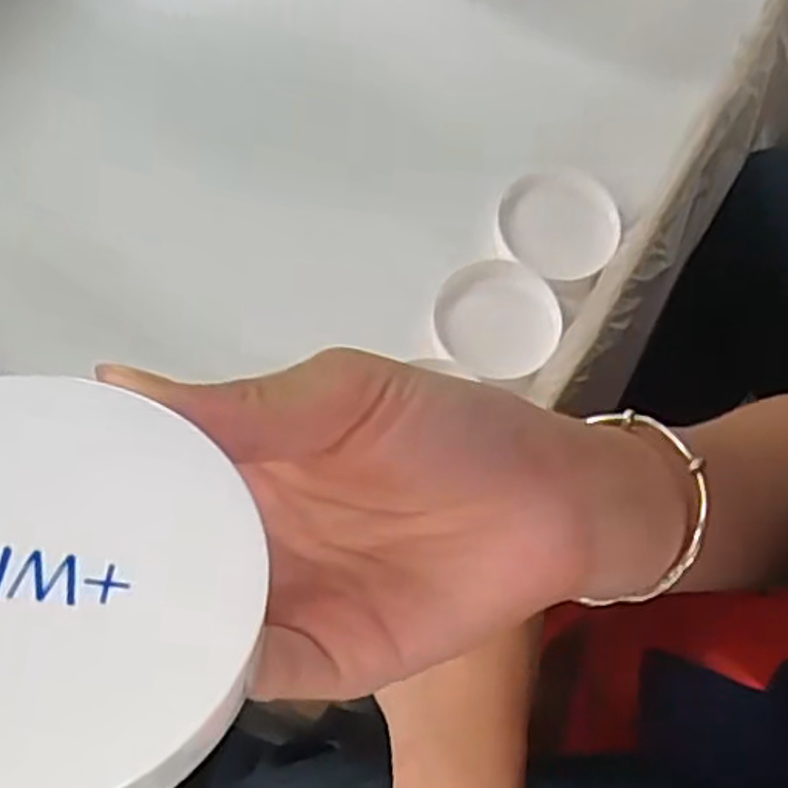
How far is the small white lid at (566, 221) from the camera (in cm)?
56.4
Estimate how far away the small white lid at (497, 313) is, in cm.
53.9
